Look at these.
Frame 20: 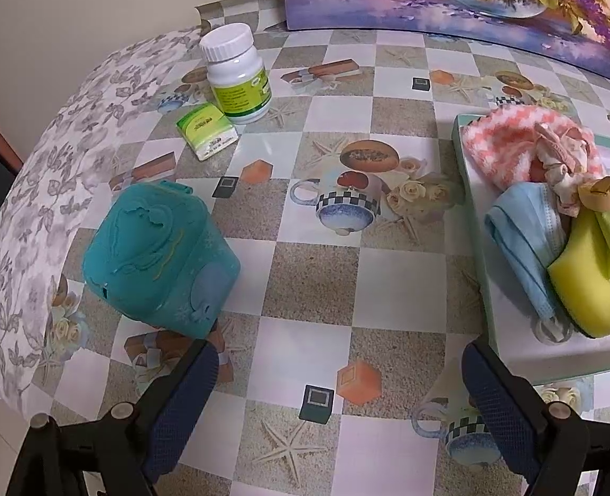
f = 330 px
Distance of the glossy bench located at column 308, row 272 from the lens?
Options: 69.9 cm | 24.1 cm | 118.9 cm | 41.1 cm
24.1 cm
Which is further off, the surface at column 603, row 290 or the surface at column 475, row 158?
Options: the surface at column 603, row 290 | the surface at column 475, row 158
the surface at column 475, row 158
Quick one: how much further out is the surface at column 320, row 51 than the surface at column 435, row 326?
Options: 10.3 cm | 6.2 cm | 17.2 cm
17.2 cm
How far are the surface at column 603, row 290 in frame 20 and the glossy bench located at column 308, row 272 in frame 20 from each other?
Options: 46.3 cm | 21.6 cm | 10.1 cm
21.6 cm
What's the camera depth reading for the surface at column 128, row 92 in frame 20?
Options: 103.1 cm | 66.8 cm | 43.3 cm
43.3 cm
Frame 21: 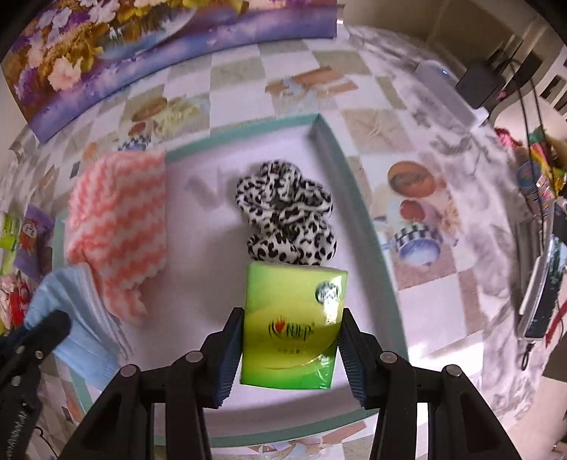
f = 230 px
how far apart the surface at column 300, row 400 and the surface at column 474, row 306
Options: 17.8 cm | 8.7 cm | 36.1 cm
17.8 cm
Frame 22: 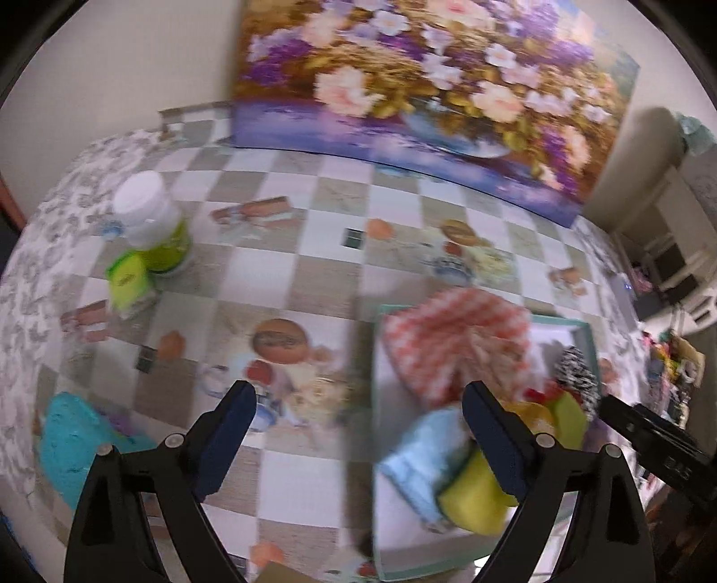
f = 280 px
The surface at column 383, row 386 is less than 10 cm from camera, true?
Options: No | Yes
No
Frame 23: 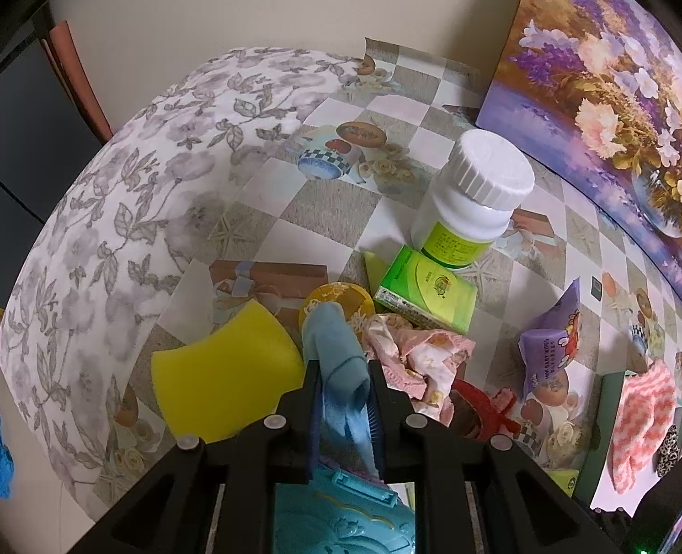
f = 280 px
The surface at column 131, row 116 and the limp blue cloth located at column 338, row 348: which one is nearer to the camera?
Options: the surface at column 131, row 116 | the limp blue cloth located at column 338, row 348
the limp blue cloth located at column 338, row 348
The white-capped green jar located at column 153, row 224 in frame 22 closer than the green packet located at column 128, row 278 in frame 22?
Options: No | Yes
Yes
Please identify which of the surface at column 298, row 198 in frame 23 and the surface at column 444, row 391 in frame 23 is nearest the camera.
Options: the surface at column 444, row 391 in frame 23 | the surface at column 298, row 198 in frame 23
the surface at column 444, row 391 in frame 23
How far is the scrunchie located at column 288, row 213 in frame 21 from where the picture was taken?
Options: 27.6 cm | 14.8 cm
14.8 cm
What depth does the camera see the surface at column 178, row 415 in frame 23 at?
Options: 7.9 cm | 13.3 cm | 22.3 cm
13.3 cm
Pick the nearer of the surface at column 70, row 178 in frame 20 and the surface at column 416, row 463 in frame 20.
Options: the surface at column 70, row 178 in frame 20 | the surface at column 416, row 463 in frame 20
the surface at column 416, row 463 in frame 20
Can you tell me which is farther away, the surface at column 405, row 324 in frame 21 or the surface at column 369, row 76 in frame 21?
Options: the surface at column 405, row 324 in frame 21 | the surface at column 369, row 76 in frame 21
the surface at column 369, row 76 in frame 21
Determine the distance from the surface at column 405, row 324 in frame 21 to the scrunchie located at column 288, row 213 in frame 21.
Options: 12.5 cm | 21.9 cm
12.5 cm
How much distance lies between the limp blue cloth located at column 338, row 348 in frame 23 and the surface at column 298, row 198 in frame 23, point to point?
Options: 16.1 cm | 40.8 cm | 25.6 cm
16.1 cm
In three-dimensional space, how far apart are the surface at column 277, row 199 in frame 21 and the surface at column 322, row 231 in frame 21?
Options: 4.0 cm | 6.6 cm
4.0 cm
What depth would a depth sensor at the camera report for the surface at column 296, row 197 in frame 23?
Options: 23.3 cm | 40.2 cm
23.3 cm
